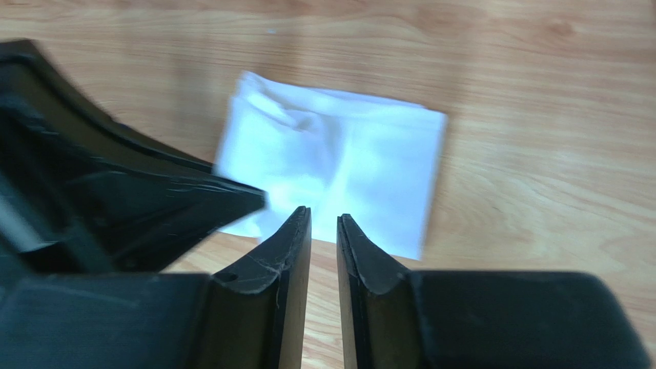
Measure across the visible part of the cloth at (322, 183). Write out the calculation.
True size ≈ 8.4 cm
Opposite edges: (313, 237), (340, 91)
Apparent size = √((340 - 313)² + (237 - 91)²) = 148 px
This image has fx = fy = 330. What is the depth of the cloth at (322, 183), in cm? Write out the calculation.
Distance from the camera = focal length · true size / apparent size = 330 · 8.4 / 148 = 18.7 cm
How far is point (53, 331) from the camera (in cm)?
3.1
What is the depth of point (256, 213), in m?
0.189
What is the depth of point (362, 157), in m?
0.173
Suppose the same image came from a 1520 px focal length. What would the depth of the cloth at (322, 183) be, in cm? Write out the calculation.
Distance from the camera = focal length · true size / apparent size = 1520 · 8.4 / 148 = 86.3 cm
